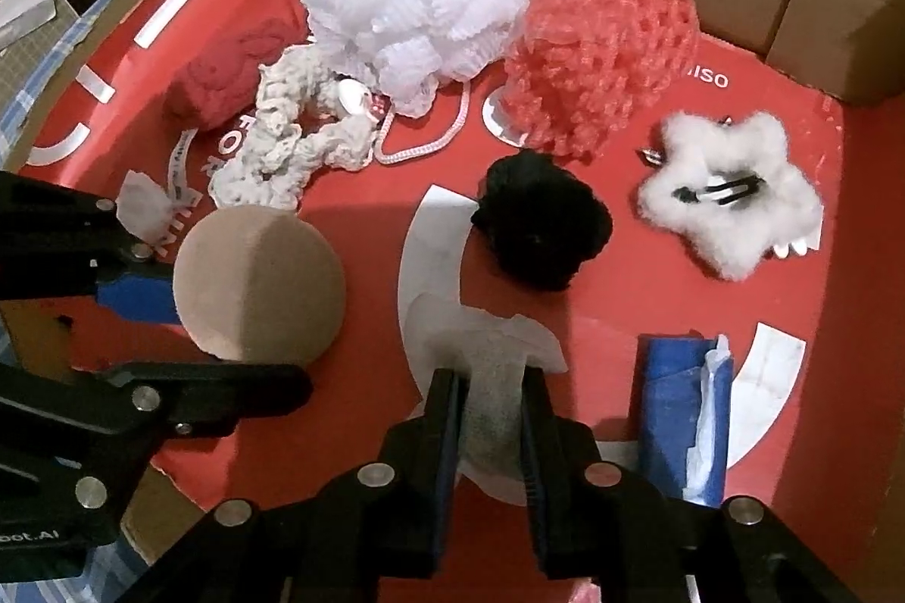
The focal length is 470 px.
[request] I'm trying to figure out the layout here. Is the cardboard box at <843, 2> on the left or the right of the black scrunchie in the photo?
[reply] right
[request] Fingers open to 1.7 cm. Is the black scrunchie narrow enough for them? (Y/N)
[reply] N
